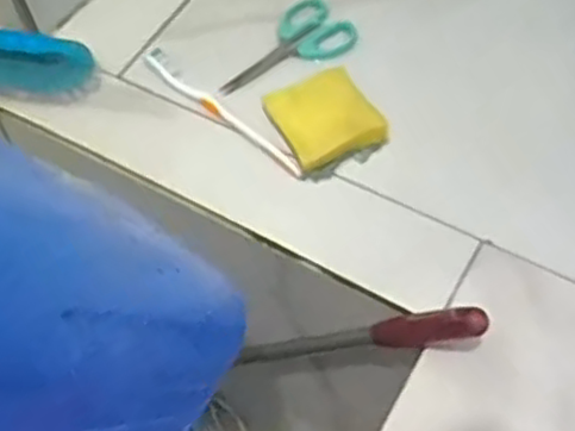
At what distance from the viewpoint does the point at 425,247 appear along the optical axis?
594 mm

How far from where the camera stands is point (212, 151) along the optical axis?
0.624 metres

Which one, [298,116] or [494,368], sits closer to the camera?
[494,368]

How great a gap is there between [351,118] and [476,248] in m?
0.134

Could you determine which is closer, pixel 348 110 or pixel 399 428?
pixel 399 428

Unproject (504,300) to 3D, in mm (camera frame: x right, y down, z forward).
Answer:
(143, 56, 526)

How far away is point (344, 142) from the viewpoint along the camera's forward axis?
59.1cm

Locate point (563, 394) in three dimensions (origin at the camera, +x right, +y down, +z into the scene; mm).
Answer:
(172, 112, 496)

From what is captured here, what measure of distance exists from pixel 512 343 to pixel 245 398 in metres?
0.453

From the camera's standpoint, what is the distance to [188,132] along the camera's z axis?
63.2 centimetres

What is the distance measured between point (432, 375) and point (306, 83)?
237 mm

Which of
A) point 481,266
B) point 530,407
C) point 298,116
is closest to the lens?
point 530,407

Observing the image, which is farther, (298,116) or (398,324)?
(298,116)

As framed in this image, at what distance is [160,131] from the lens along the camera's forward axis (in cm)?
63.6

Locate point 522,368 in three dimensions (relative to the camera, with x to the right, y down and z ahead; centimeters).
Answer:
(14.9, 9.7, 50.6)

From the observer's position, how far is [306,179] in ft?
1.973

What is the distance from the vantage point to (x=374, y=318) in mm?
566

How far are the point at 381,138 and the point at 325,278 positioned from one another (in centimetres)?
11.8

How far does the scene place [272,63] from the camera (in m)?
0.666

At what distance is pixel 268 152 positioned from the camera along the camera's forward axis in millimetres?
613

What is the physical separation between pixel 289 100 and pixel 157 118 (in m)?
0.110

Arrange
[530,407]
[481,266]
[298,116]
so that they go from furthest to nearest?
[298,116]
[481,266]
[530,407]
